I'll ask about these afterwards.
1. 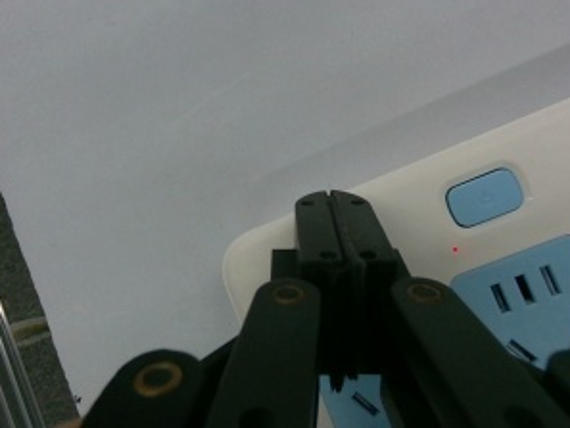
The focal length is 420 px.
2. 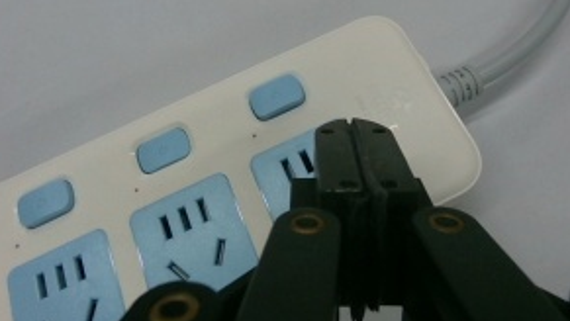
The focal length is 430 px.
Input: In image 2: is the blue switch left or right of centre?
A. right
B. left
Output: B
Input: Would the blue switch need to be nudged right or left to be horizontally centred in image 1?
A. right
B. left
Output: B
